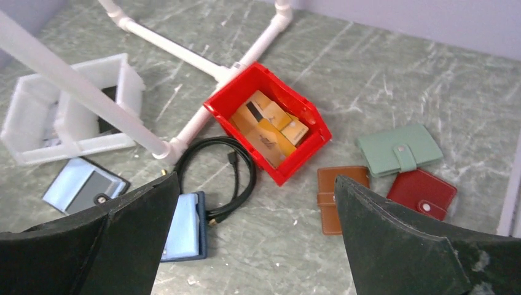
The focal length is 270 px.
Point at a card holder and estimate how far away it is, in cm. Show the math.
Position in the image: (399, 150)
Edge pixels: (364, 158), (435, 142)
Apparent size = sqrt((435 - 364)**2 + (158 - 142)**2) = 73 px
True size ~ 10.6 cm
Distance = focal length * true size / apparent size = 270 * 10.6 / 73 = 39.2 cm
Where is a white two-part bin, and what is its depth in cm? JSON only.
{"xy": [37, 136], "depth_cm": 54.8}
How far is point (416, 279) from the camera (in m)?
0.068
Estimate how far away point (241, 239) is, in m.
0.425
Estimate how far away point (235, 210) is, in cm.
44.4
